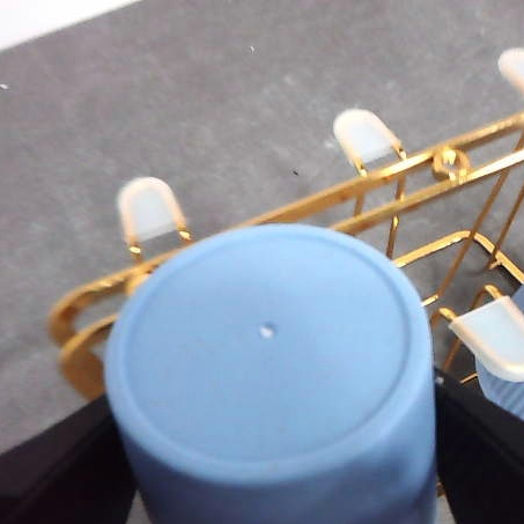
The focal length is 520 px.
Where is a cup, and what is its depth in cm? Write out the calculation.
Location: (267, 346)
Edges: (108, 393), (434, 388)
Size in pixels = √((434 - 108)² + (393 - 388)²) = 326 px
Real size ≈ 5.4 cm
Distance = focal length · real size / size in pixels = 520 · 5.4 / 326 = 8.6 cm
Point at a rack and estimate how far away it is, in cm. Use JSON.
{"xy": [292, 208], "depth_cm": 14.8}
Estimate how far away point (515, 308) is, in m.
0.158
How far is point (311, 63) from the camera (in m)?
0.458
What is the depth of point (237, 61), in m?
0.463
